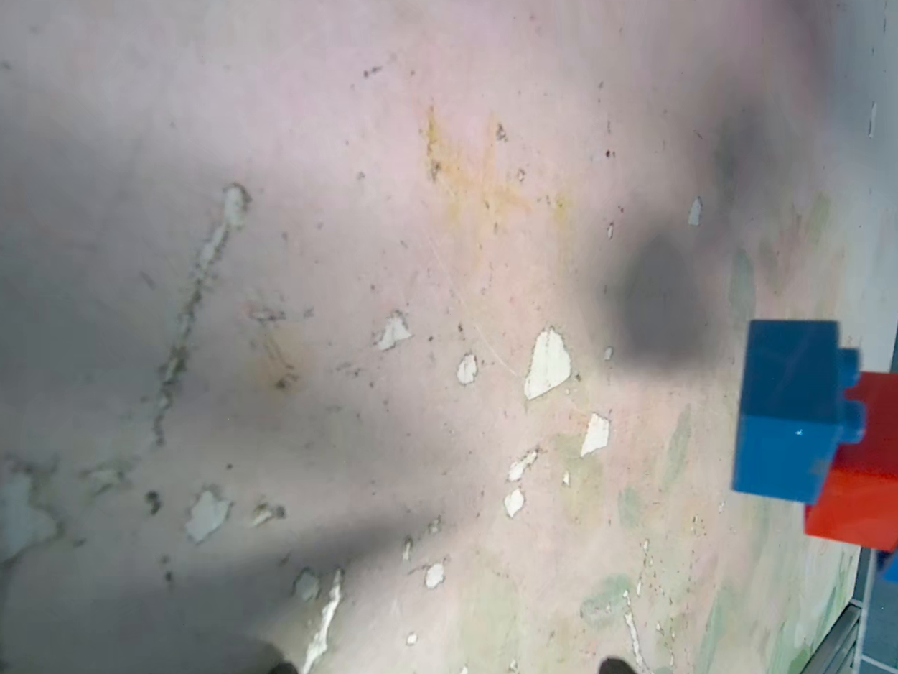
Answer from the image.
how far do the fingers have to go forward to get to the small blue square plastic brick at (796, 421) 3.5 cm
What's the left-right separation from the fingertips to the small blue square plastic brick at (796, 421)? right by 8.1 cm
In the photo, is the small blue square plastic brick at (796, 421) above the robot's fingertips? yes
